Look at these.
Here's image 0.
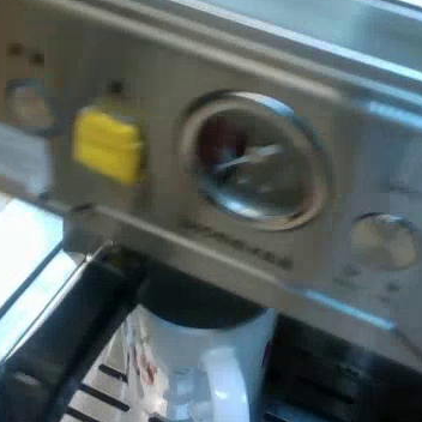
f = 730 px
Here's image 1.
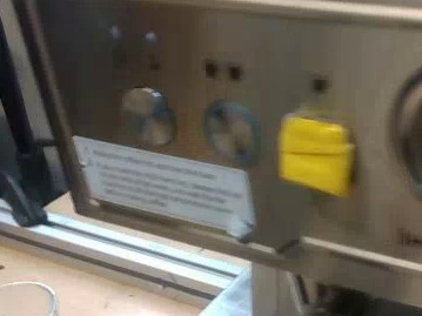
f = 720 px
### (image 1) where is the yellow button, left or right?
Right

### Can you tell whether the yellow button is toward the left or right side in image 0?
Left

